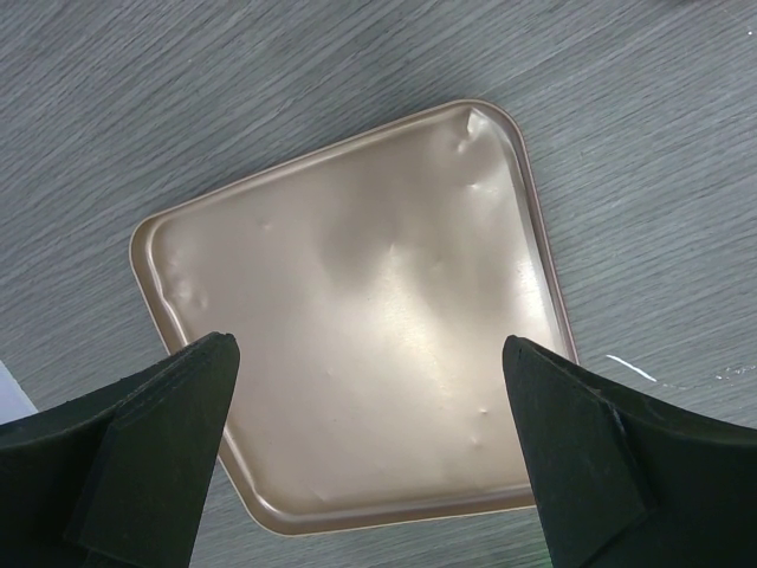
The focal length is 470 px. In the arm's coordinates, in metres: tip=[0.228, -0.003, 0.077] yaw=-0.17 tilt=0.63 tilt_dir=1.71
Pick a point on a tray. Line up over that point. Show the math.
Tray: pixel (371, 269)
Where the gripper would land: (400, 289)
Error right in the image ~ -0.014 m
Error up in the image ~ 0.008 m
Image right, in the arm's axes = (cos(yaw), sin(yaw)) = (cos(-0.17), sin(-0.17)) = (0.986, -0.169)
Image up, in the arm's axes = (-sin(yaw), cos(yaw)) = (0.169, 0.986)
Move = error right * image right + error up * image up = -0.014 * (0.986, -0.169) + 0.008 * (0.169, 0.986) = (-0.012, 0.010) m
Goal = tip + move = (0.228, -0.003) + (-0.012, 0.010) = (0.216, 0.007) m
Length of the move = sqrt((-0.012)**2 + 0.010**2) = 0.016 m
Already lined up (within 0.02 m)? 0.016 < 0.02, so yes
